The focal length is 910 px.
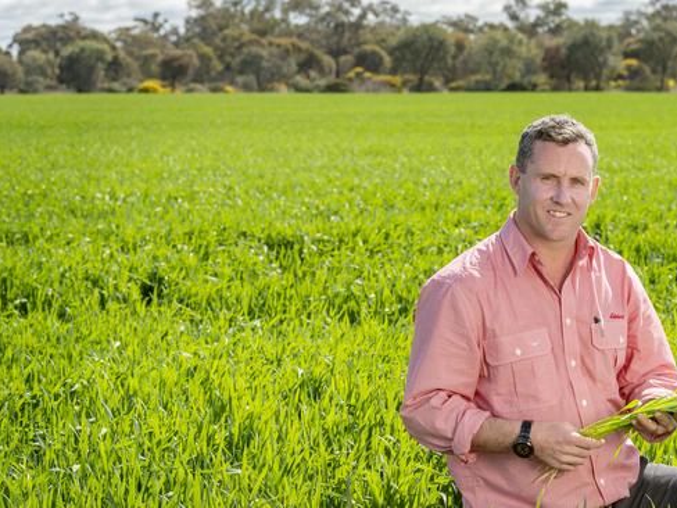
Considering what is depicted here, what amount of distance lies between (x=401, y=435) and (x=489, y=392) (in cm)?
122

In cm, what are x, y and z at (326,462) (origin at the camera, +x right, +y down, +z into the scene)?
(-5, 95, 412)

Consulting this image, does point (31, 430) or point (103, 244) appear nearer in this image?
point (31, 430)

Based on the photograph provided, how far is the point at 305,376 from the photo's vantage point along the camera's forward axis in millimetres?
5186

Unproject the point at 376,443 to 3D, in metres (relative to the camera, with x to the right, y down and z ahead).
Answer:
(0.18, 0.89, 4.24)

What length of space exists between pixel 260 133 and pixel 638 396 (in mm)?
29570

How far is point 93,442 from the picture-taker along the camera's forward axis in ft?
13.7

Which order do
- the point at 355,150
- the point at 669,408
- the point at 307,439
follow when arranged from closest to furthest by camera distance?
the point at 669,408 → the point at 307,439 → the point at 355,150

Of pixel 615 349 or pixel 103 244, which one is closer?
pixel 615 349

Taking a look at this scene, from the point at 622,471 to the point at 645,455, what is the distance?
2.32 ft

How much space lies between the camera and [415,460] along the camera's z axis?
427cm

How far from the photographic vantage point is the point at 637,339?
11.3 ft

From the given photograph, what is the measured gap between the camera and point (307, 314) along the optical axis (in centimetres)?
716

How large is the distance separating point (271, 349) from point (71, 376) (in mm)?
1243

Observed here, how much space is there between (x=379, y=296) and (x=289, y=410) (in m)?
2.78

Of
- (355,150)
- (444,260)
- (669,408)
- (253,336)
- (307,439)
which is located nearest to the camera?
(669,408)

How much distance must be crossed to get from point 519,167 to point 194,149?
21.4 metres

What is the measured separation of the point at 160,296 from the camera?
7833 mm

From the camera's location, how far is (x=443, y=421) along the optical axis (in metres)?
2.98

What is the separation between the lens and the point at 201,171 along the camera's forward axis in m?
17.8

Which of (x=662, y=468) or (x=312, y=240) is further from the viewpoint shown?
(x=312, y=240)

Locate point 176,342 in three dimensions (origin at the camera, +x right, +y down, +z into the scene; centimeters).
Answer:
(-108, 59, 607)

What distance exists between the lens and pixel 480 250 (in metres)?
3.25
